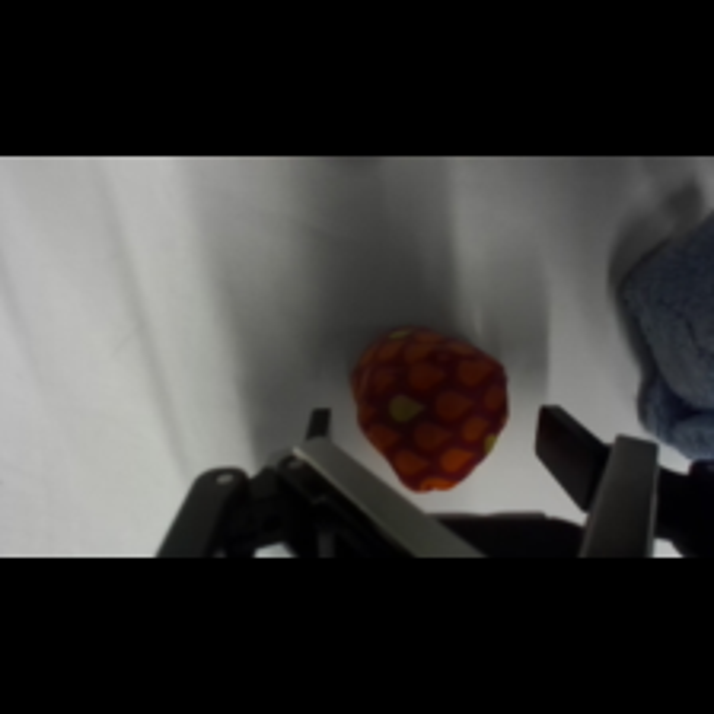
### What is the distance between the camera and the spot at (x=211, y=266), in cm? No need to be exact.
About 18 cm.

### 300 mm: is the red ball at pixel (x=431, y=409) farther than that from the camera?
No.

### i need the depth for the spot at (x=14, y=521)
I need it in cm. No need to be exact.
About 21 cm.

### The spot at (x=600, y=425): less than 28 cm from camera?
Yes.

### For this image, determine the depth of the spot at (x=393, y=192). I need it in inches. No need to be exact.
About 7 in.

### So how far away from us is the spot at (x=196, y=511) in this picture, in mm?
About 88 mm.

